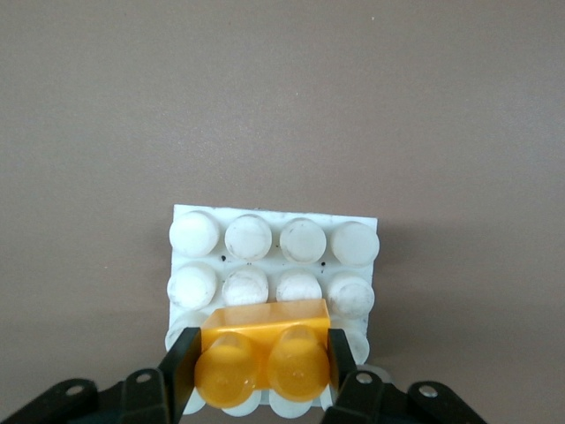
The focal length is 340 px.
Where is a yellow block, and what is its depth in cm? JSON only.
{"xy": [266, 344], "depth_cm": 15.3}
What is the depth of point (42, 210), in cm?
21.0
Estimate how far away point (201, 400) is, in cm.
19.9
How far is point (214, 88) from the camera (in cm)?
20.8
